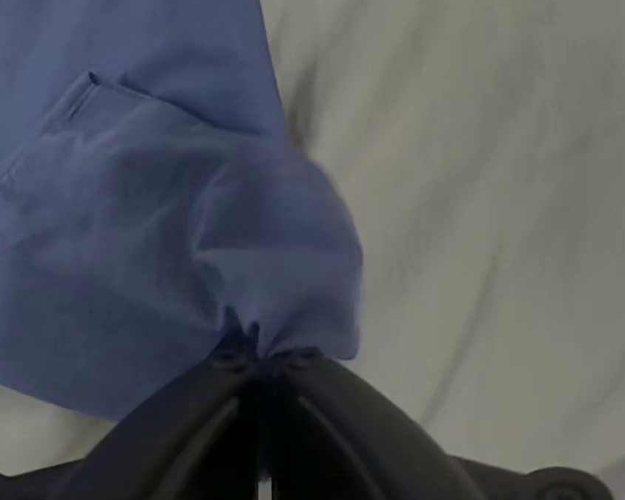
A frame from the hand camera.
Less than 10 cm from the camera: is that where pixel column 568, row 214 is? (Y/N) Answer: N.
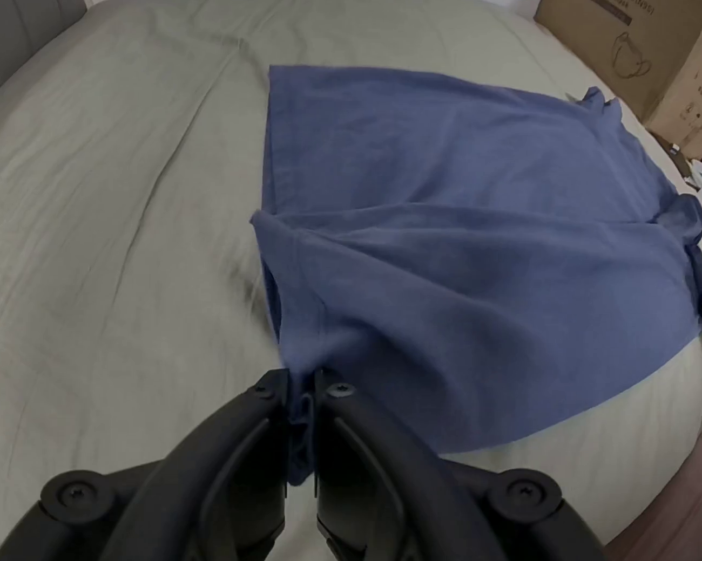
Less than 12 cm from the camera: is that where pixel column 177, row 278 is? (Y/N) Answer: N.
